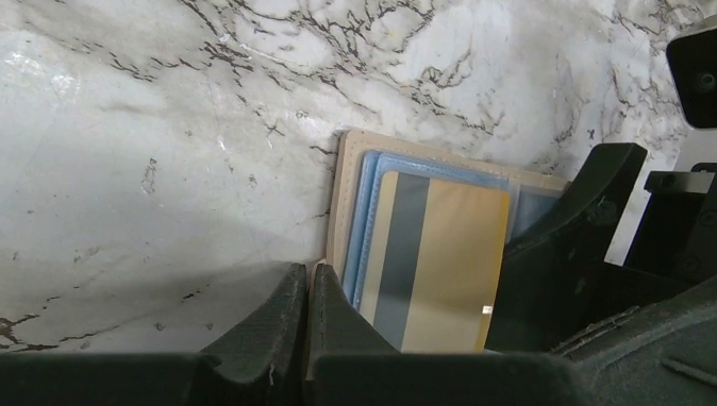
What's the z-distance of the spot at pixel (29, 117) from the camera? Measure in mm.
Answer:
105
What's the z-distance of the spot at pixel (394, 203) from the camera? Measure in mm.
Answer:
160
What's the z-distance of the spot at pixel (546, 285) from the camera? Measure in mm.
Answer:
186
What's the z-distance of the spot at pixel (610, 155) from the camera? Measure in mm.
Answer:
203
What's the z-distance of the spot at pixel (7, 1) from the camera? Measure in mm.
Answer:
101
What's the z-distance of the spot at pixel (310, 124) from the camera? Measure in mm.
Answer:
149
